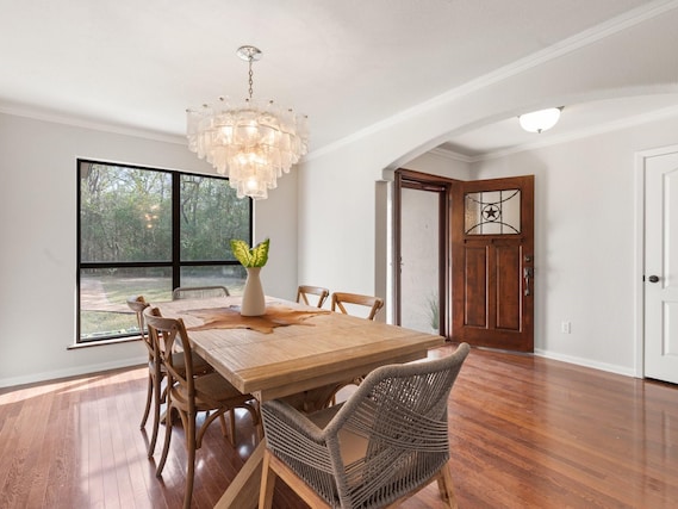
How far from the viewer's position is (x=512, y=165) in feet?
14.0

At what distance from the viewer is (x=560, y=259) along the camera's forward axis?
384 cm

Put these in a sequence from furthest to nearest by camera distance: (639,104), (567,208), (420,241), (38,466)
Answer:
(420,241)
(567,208)
(639,104)
(38,466)

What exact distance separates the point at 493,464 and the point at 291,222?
3.44 m

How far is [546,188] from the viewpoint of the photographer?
13.0 ft

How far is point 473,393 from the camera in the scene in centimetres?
292

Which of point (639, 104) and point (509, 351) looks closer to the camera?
point (639, 104)

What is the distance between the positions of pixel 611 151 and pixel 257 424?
12.8 feet

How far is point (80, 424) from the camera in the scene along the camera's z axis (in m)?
2.37

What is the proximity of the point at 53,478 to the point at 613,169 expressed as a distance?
4.80 meters

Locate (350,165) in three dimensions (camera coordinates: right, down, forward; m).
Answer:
(0.12, -0.95, 3.82)

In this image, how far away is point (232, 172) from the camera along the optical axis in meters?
2.26

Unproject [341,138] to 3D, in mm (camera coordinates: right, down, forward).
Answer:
(23, -1240, 3868)

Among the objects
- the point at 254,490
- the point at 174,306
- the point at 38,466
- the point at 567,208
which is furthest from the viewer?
the point at 567,208

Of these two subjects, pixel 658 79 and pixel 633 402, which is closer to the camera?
pixel 658 79

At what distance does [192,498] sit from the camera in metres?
1.66

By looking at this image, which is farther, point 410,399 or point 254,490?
point 254,490

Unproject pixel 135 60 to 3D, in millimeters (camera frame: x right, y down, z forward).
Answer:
(-1292, -1230, 2272)

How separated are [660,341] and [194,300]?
3969 mm

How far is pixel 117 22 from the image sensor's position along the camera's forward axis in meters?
1.89

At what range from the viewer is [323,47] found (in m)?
2.13

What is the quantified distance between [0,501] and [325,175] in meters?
3.56

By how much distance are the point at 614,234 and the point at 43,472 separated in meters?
4.65
